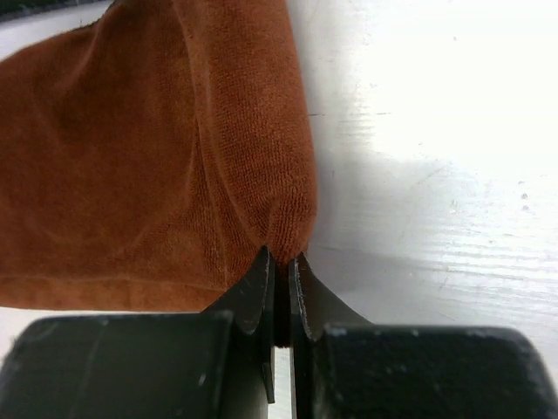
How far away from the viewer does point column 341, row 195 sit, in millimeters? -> roughly 160 mm
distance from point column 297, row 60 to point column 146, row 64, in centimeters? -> roughly 7.9 cm
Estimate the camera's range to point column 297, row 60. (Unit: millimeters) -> roughly 144 mm
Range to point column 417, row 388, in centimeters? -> roughly 3.0 cm
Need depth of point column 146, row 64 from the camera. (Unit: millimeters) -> roughly 170 mm
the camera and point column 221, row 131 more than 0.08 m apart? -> yes
